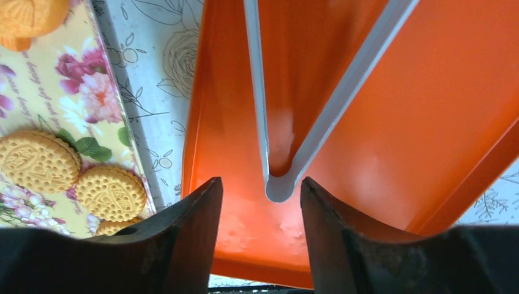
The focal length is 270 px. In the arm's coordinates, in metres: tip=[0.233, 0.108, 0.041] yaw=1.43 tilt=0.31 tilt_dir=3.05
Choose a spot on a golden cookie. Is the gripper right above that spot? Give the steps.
Golden cookie: at (40, 162)
Where the gripper would land: (261, 154)
Gap right in the picture ≈ -0.145 m
Gap up in the picture ≈ -0.002 m
Picture right, in the arm's axes = (cos(yaw), sin(yaw)) = (cos(1.43), sin(1.43)) = (0.140, 0.990)
Picture up, in the arm's axes = (-sin(yaw), cos(yaw)) = (-0.990, 0.140)
Move = gap right × picture right + gap up × picture up = -0.145 × (0.140, 0.990) + (-0.002) × (-0.990, 0.140) = (-0.018, -0.144) m
Goal = tip + move = (0.233, 0.108) + (-0.018, -0.144) = (0.215, -0.036) m
Distance to move = √((-0.018)² + (-0.144)²) = 0.145 m
Lined up (within 0.02 m)? 0.145 ≥ 0.02, so no
